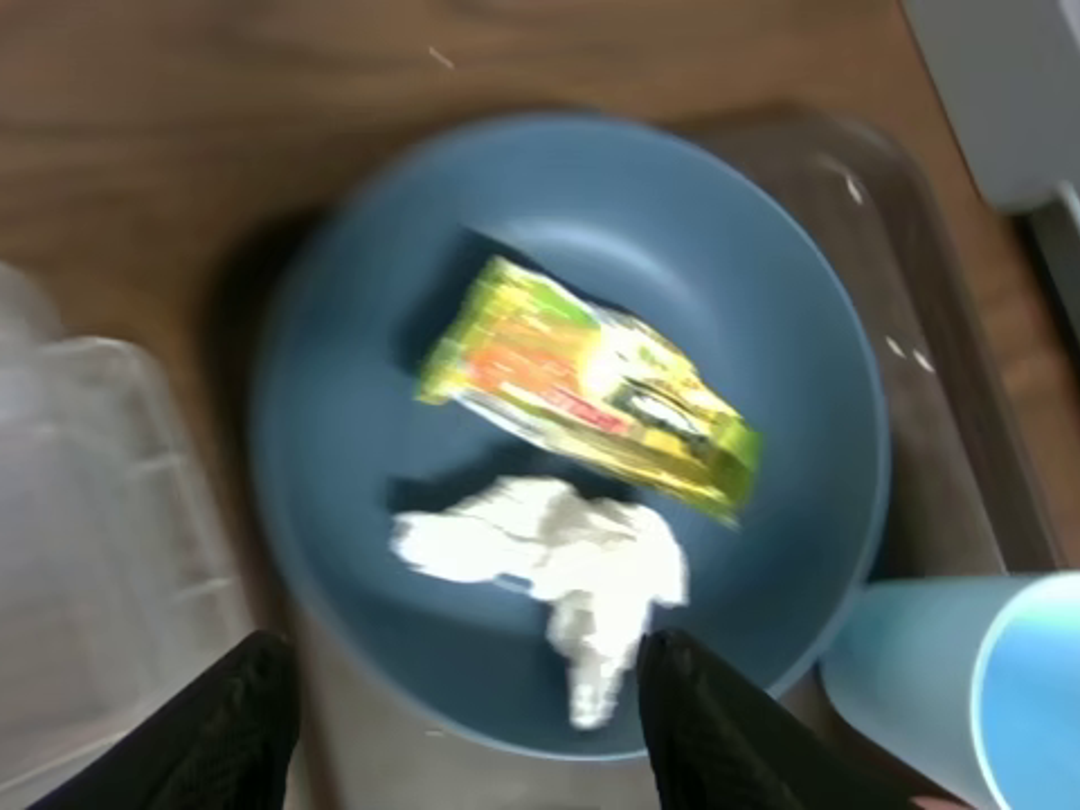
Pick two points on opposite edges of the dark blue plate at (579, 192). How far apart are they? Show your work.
True size ≈ 20.0 cm
Opposite edges: (331, 221), (817, 650)
Size in the image = √((817 − 331)² + (650 − 221)²) = 648 px
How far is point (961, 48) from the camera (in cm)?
31.1
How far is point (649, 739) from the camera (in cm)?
9.2
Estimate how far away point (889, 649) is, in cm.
23.6
